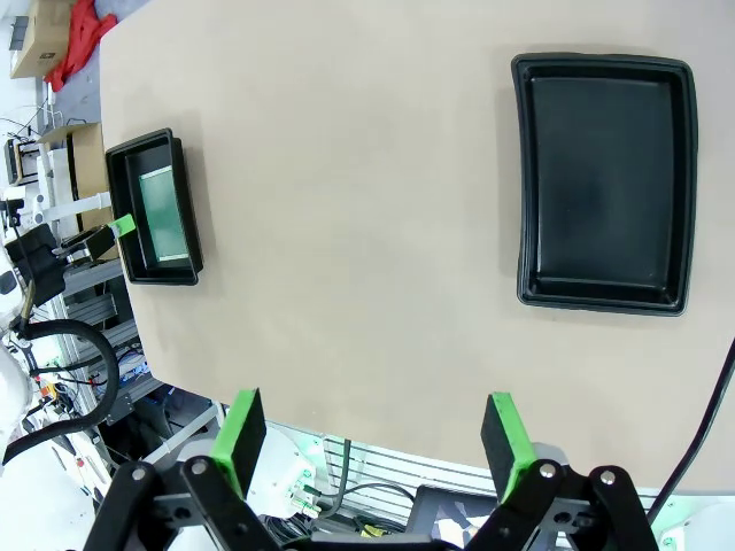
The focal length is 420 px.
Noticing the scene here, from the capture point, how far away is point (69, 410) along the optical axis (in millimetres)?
1325

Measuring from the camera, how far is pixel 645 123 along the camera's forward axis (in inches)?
9.60

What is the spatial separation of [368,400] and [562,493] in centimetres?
37.1

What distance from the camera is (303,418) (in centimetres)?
50.2

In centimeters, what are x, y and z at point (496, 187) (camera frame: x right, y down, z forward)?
(10.6, -8.1, 31.7)

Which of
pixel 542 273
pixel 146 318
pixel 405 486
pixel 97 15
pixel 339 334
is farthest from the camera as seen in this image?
pixel 97 15

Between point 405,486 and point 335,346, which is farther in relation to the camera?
point 405,486

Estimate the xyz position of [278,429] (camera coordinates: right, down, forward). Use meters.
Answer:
(-0.165, 0.269, 0.729)

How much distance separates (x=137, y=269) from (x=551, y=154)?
532 millimetres

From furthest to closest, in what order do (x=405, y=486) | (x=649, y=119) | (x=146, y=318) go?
(x=405, y=486), (x=146, y=318), (x=649, y=119)

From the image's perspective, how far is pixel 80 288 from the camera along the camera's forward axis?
1.316m

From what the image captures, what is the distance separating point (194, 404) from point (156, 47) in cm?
214.3

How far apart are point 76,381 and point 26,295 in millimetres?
1187

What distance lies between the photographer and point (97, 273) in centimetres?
140.0

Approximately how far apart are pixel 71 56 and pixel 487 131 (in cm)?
266.9

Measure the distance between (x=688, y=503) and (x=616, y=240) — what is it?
48.2 centimetres

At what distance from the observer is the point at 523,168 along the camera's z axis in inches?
10.83

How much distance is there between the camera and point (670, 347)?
0.284 m

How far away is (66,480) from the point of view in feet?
7.683

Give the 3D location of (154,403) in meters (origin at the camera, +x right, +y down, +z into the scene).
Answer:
(-1.227, 0.677, 2.099)

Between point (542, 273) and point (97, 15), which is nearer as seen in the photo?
point (542, 273)

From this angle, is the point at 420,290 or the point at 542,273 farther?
the point at 420,290

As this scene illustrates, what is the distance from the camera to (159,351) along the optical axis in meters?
0.615
